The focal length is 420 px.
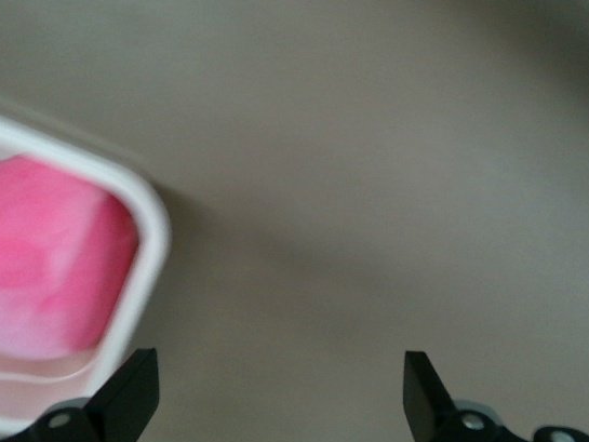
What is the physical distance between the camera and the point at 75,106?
0.426 m

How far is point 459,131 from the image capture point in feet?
1.659

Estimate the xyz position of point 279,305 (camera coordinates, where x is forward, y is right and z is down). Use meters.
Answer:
(0.526, -0.018, 0.105)

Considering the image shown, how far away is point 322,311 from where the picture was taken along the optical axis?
54.0cm

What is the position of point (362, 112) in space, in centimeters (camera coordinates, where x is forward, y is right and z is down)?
(47.8, 7.9, -12.5)

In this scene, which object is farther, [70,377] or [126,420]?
[70,377]

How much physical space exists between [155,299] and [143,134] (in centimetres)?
19.0

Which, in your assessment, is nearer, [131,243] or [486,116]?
[131,243]

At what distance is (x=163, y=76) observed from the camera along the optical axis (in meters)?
0.431

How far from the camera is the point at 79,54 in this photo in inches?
16.28

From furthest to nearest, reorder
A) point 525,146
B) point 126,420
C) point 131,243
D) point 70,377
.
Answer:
point 525,146, point 70,377, point 131,243, point 126,420

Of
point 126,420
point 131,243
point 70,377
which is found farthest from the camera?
point 70,377

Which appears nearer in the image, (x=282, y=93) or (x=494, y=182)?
(x=282, y=93)

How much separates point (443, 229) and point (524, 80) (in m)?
0.213

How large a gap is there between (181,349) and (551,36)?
0.599m

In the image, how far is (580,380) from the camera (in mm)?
664

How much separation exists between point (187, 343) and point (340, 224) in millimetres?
236

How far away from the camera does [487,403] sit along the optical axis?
0.639 meters

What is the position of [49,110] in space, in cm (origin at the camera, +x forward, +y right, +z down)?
(42.3, -24.5, -11.0)

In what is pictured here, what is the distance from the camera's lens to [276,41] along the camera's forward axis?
0.441 m

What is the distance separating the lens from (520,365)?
630 millimetres

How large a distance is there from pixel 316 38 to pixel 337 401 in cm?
47.0

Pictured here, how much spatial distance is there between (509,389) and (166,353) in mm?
515
